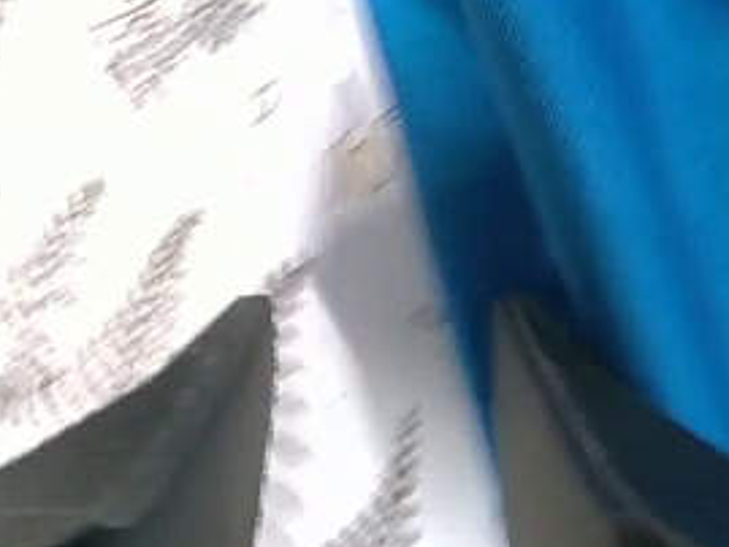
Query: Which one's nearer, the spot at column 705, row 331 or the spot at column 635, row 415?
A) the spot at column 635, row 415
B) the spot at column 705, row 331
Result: A) the spot at column 635, row 415
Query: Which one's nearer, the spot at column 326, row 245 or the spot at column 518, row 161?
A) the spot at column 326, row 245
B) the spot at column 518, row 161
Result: B) the spot at column 518, row 161
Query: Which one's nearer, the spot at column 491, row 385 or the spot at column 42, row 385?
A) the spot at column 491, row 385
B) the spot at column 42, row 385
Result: A) the spot at column 491, row 385
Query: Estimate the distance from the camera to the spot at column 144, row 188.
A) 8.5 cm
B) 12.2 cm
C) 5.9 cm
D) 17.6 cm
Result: D) 17.6 cm
